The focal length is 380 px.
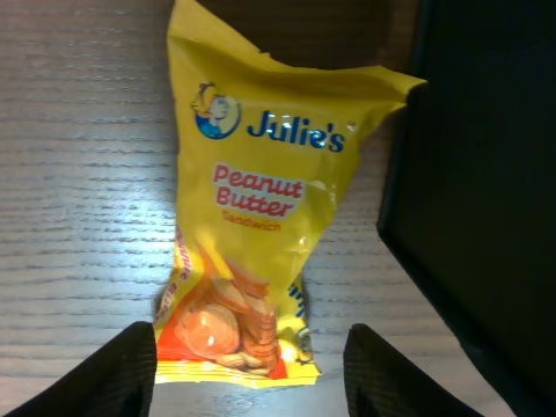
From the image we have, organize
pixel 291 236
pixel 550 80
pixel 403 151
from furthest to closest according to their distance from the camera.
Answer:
pixel 403 151, pixel 291 236, pixel 550 80

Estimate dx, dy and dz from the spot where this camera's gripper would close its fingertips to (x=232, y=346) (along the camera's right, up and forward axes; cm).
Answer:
(-0.5, -0.7, 1.6)

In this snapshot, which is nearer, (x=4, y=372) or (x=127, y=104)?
(x=127, y=104)

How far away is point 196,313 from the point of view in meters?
0.109

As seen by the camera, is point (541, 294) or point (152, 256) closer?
point (541, 294)

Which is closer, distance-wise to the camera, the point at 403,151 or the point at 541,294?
the point at 541,294

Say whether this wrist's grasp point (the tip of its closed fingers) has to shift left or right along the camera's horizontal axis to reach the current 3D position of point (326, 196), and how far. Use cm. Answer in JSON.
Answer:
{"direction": "right", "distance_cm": 2.1}

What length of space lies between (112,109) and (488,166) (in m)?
0.103

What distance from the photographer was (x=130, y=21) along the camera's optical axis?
10.3 cm

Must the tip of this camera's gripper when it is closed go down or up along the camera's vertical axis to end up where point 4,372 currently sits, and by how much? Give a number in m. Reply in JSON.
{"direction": "down", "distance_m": 0.033}

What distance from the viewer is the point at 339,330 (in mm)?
154

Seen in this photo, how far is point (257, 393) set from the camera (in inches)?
6.35

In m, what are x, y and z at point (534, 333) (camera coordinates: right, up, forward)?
(0.050, -0.025, 0.078)

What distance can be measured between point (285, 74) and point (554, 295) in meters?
0.074

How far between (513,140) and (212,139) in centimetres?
6.8

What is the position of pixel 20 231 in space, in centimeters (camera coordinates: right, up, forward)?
(-8.9, -0.8, 12.2)

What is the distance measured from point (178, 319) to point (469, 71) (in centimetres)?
10.4

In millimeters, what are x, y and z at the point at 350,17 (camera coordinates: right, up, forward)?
(21, 55, 111)

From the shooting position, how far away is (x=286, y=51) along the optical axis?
4.40 inches

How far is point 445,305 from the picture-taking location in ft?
0.335

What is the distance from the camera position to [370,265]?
14.4 centimetres

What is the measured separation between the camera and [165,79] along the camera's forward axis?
0.362 ft

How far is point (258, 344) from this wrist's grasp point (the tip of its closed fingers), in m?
0.018

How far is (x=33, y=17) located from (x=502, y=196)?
0.129m

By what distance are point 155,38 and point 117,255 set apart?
7.3 cm

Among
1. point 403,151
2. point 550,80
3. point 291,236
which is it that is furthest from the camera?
point 403,151

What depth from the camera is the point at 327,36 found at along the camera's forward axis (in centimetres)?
11.2
